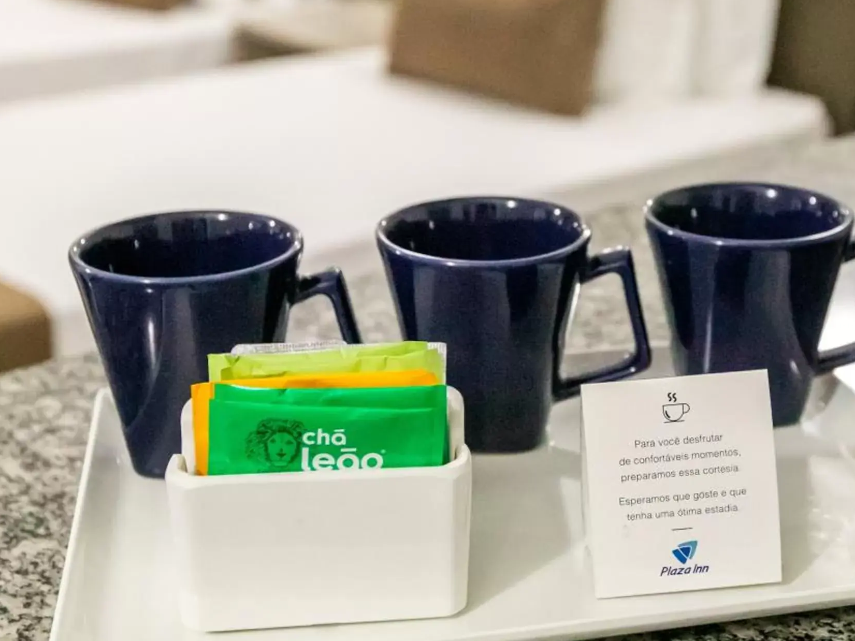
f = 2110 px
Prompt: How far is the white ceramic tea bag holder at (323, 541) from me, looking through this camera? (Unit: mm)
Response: 632 millimetres

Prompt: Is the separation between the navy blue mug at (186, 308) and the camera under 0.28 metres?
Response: no

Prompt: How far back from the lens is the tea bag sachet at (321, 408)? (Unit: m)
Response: 0.623 metres

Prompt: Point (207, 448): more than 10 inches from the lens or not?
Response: yes

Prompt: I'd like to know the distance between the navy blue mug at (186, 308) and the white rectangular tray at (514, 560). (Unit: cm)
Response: 13.5 centimetres

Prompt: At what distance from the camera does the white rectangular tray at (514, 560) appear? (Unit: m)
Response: 0.680 metres

